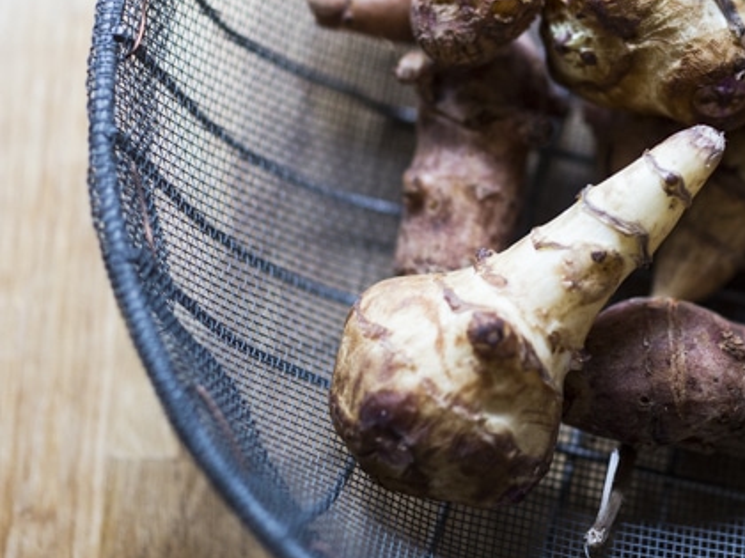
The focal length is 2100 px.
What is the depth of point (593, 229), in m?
0.396
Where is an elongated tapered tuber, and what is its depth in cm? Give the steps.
Position in the image: (501, 337)
Edges: (366, 468), (713, 131)
Apparent size = √((713 − 366)² + (468 − 131)²) = 484 px
Physical size ≈ 9.0 cm
Distance = focal length × physical size ÷ apparent size = 2100 × 9.0 ÷ 484 = 39.0 cm
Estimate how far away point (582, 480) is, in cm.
43.3
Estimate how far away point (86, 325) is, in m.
0.464
